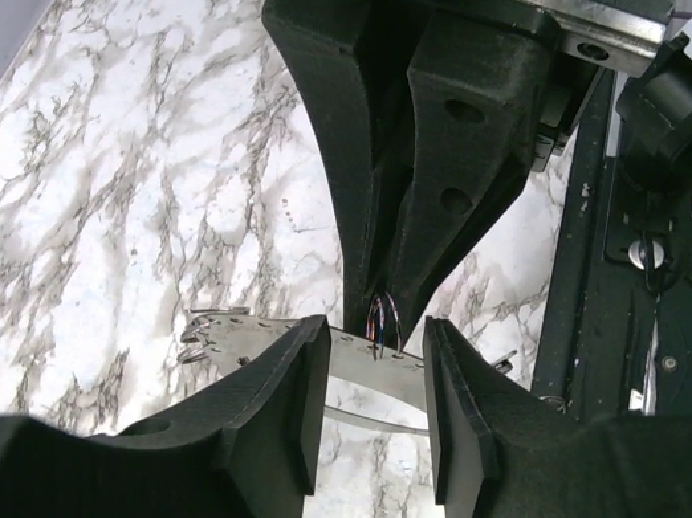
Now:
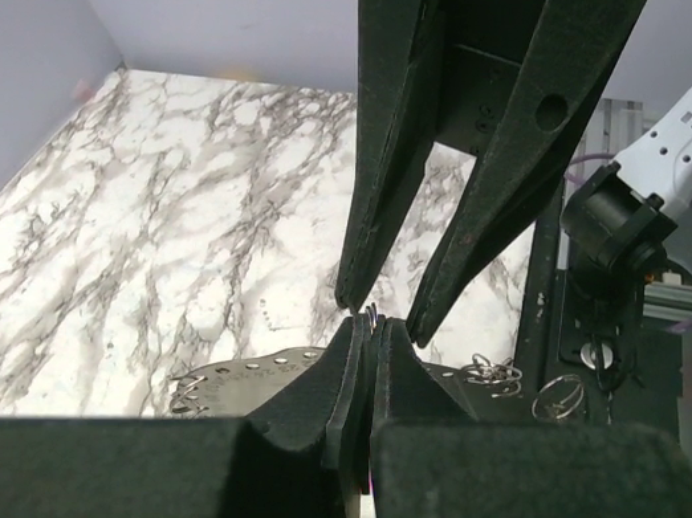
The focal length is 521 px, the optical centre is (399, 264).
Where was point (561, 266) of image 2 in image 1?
[610, 153]
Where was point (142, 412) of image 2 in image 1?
[174, 320]
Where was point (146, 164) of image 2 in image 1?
[145, 48]
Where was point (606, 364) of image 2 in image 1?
[656, 264]
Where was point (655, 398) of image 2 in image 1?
out of view
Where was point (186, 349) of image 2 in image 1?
[210, 254]
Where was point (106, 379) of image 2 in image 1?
[135, 287]
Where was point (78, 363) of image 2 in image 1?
[105, 271]
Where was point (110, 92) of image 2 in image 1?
out of view
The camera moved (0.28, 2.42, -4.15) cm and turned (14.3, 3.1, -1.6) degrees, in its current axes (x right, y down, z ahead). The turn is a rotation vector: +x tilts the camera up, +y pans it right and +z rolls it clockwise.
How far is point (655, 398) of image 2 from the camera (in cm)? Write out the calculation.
Match in image 1: out of view, so can't triangulate
Depth ≈ 48.0 cm
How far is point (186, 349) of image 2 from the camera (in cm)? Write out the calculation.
Match in image 1: (210, 254)
Lens distortion: small
Without the rotation = (210, 254) rotated by (-14.3, -3.1, 1.6) degrees = (170, 381)
Disparity in y = 381 - 349 = 32 px
Pixels from centre = 381 - 264 = 117 px
Depth = (focal length · move down - pixels from centre · move ahead) / disparity = (521 · 2.42 - 117 · (-4.15)) / 32 = (1260.82 - (-485.55)) / 32 = 1746.37 / 32 = 54.6 cm
